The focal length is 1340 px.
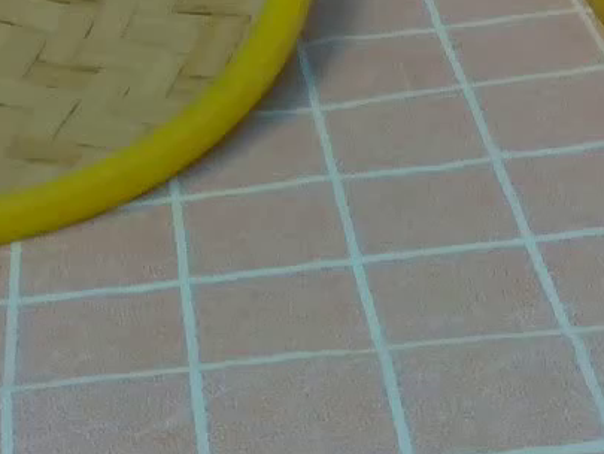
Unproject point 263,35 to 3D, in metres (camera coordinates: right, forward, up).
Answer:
(-0.012, 0.428, 0.059)

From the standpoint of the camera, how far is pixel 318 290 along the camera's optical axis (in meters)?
0.361

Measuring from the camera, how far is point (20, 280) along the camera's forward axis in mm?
370

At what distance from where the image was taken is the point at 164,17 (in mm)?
448

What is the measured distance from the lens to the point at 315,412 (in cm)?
32.4

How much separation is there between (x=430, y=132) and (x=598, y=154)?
1.98 inches

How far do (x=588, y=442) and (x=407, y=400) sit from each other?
0.043m

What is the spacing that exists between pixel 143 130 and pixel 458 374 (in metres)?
0.132

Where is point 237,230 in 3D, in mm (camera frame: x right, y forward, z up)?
(-18, 384, -1)

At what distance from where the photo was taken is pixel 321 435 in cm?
31.8

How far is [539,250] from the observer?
371mm

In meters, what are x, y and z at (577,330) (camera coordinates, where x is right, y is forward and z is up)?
(0.069, 0.344, -0.026)

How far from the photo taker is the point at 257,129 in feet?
1.397

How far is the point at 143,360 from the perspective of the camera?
1.122ft

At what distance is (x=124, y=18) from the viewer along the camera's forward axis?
17.76 inches
